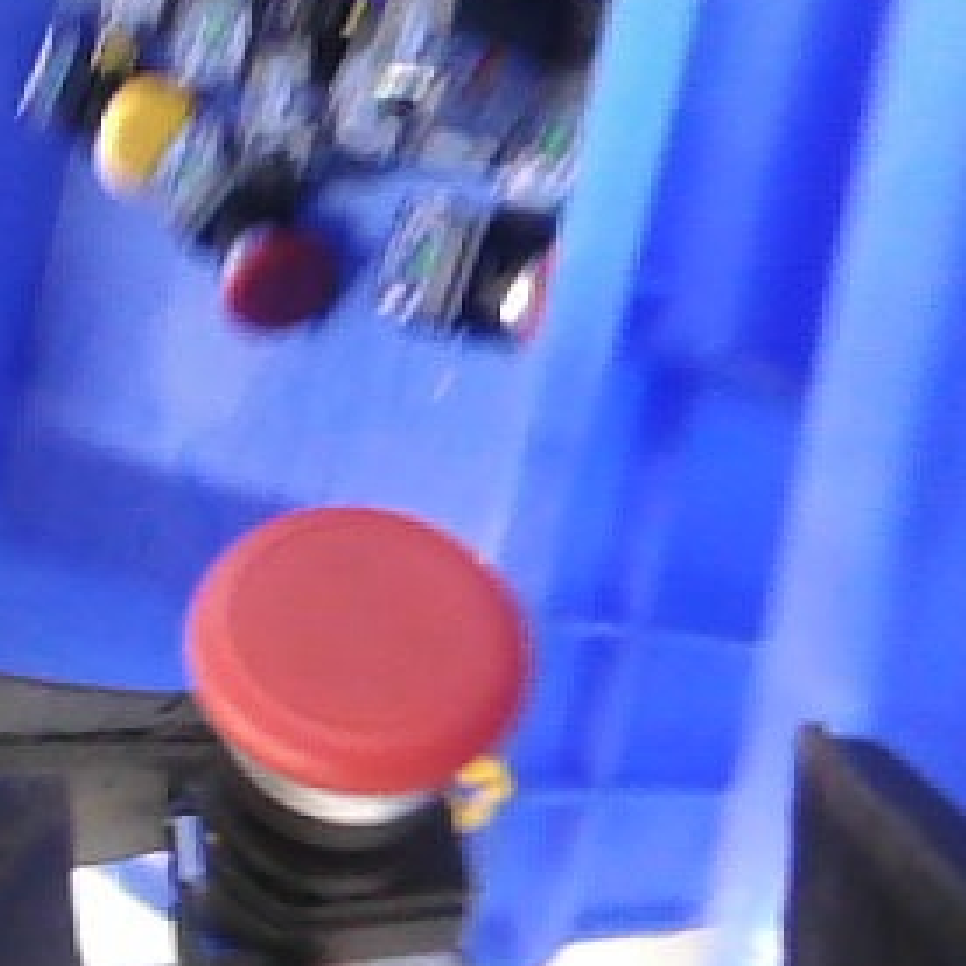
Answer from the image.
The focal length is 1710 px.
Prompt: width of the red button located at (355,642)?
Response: 4 cm

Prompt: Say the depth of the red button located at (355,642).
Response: 19 cm

